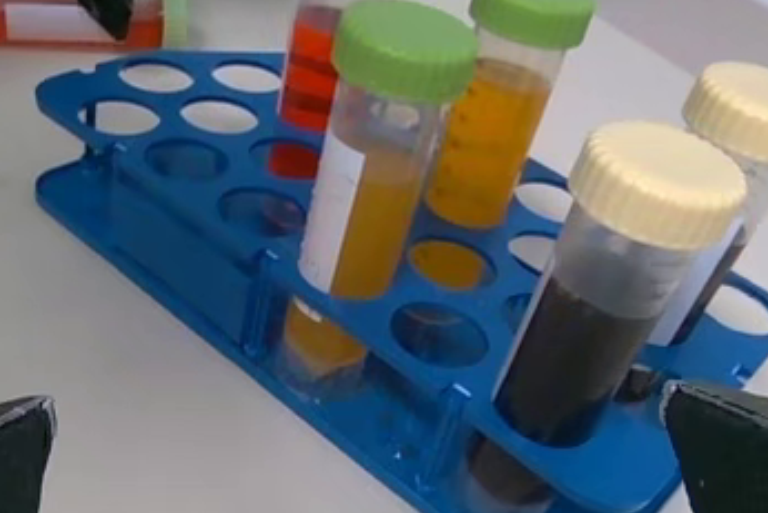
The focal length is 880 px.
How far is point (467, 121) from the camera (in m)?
0.281
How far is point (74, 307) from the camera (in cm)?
29.7
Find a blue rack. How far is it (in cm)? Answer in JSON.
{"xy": [185, 205], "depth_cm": 27.4}
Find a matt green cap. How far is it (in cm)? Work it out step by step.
Location: (402, 49)
Edges: (337, 31), (474, 70)
Apparent size = sqrt((474 - 337)**2 + (70 - 31)**2) = 142 px
Real size ~ 3.5 cm
Depth = focal length * real size / apparent size = 880 * 3.5 / 142 = 21.7 cm
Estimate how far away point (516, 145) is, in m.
0.288
